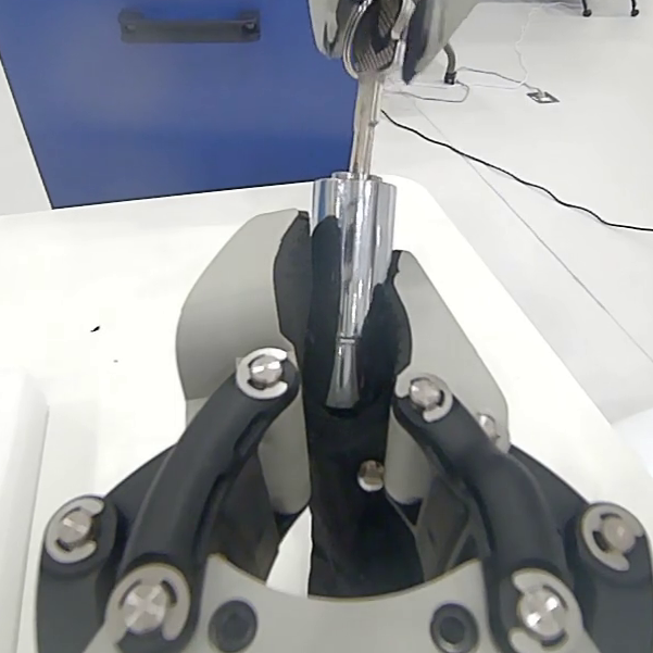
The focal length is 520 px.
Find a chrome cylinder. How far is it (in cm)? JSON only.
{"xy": [360, 203], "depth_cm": 11.5}
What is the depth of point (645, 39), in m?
3.421
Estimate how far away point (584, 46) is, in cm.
322.0
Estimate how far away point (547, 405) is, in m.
0.382
